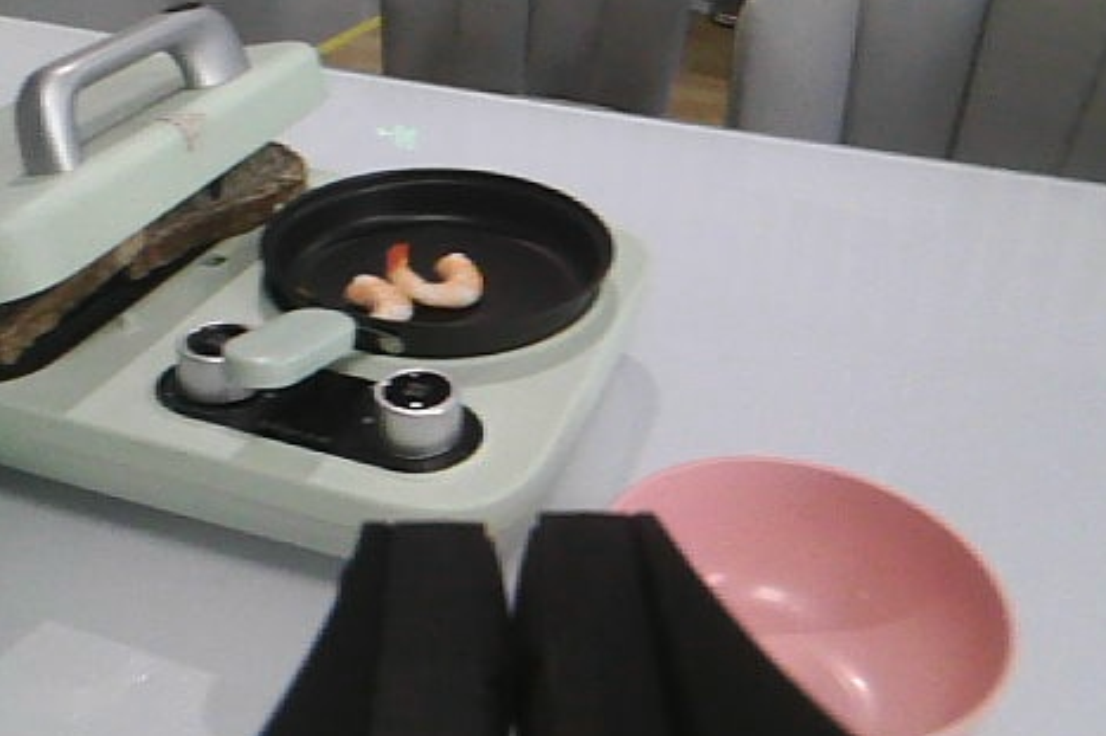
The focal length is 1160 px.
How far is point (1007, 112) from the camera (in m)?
1.24
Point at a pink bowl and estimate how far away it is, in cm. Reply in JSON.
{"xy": [856, 588], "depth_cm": 41.5}
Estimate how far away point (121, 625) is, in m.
0.42
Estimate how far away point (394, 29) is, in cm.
177.3
